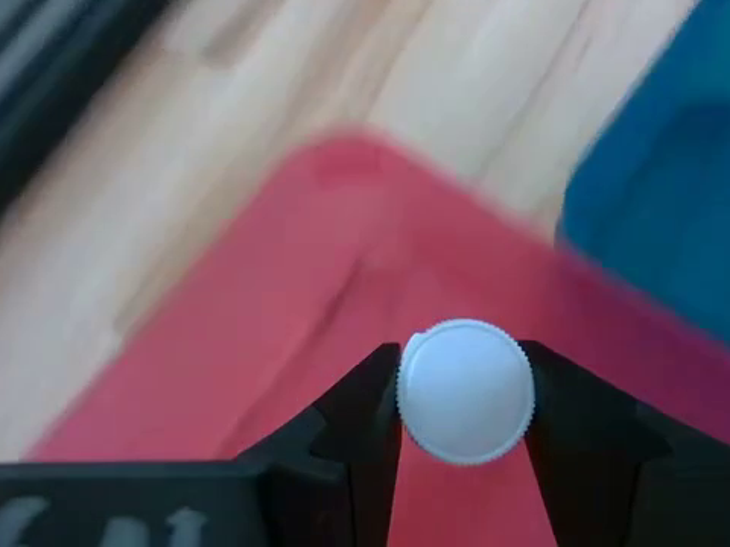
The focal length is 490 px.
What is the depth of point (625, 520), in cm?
6.1
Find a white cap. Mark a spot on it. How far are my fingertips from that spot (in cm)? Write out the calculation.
Where the fingertips would meet: pixel (457, 364), depth ≈ 11.0 cm
White cap: pixel (464, 391), depth ≈ 9.0 cm
Forward = object depth − fingertip depth = 9.0 − 11.0 = -2.0 cm
Right of the fingertips ≈ -0.1 cm
Down from the fingertips ≈ 0.2 cm
Straight-line distance = √(forward² + right² + down²) = √((-2.0)² + (-0.1)² + 0.2²) = 2.0 cm
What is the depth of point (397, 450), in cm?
9.3
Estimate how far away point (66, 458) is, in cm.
12.0
